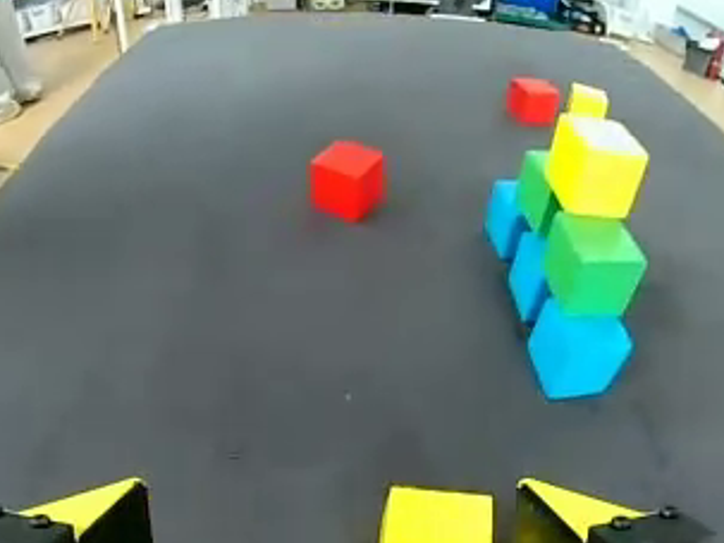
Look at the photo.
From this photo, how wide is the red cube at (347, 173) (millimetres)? 40 millimeters
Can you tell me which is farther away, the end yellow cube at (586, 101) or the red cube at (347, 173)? the end yellow cube
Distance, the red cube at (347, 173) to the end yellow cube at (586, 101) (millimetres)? 245 millimeters
